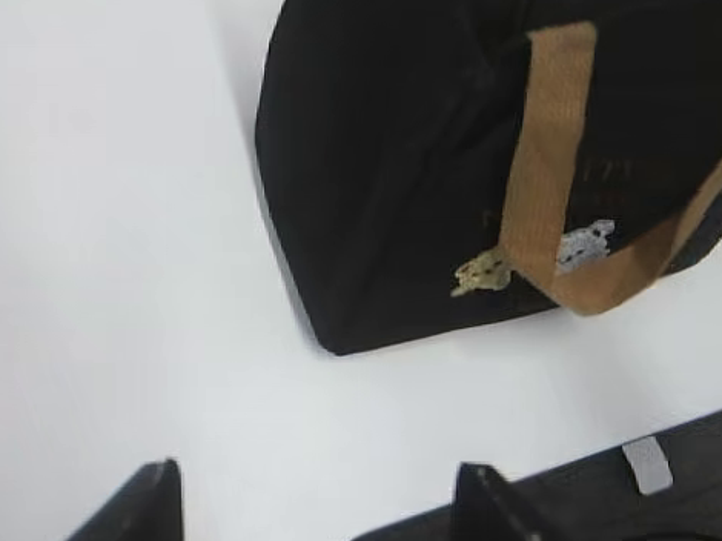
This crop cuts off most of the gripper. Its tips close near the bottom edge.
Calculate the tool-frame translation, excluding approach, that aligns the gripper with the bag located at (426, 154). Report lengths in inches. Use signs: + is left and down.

-1.6, -1.2

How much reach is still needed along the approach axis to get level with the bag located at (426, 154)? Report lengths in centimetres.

17.9

